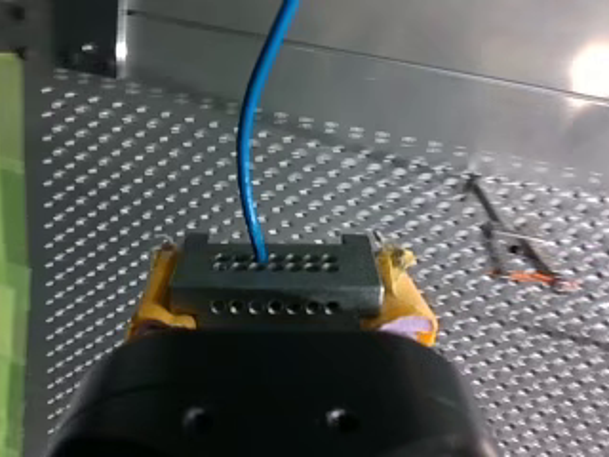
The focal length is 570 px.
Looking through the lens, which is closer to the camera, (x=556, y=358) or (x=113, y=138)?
(x=113, y=138)

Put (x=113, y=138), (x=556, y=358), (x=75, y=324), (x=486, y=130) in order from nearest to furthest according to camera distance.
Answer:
1. (x=486, y=130)
2. (x=113, y=138)
3. (x=556, y=358)
4. (x=75, y=324)

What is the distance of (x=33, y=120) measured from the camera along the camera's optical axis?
46.6 centimetres

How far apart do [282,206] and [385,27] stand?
0.158 metres

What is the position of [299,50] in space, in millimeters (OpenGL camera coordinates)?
(-4, 132, -425)

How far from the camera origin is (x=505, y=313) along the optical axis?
489mm

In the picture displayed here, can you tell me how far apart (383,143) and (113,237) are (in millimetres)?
249

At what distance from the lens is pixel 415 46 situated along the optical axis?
1.370 ft

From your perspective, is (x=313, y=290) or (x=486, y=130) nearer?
(x=313, y=290)

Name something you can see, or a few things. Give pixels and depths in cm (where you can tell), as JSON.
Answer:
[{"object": "perforated table", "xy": [160, 172], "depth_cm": 47.2}, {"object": "connector", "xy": [273, 277], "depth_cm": 11.6}, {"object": "blue cable", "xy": [248, 124]}]

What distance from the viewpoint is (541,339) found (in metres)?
0.495

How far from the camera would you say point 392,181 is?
0.457 meters

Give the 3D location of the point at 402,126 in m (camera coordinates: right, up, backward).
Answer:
(0.074, 0.077, -0.440)

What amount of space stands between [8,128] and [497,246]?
396mm

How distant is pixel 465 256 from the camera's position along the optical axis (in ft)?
1.554

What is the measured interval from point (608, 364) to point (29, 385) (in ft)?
1.800

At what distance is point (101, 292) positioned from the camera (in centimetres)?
52.3

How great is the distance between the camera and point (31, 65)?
44.8 centimetres
